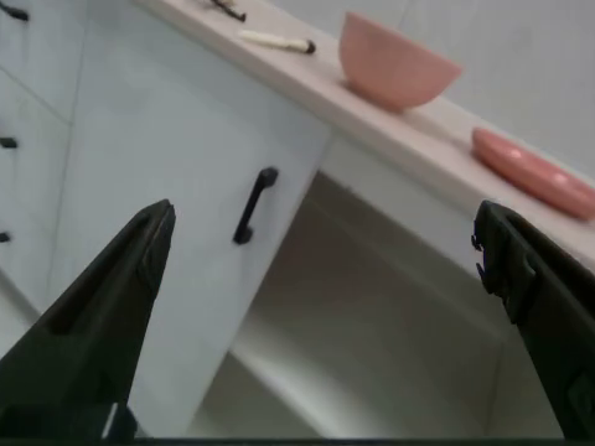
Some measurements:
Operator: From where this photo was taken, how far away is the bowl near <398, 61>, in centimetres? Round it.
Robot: 39 cm
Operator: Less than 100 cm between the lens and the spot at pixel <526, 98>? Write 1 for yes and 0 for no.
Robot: 1
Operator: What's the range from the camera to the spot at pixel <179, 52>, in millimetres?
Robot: 459 mm
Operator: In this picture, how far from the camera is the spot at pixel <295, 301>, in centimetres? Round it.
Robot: 67 cm
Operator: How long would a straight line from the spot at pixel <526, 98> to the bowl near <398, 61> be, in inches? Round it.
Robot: 20 in
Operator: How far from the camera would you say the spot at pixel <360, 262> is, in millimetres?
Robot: 854 mm
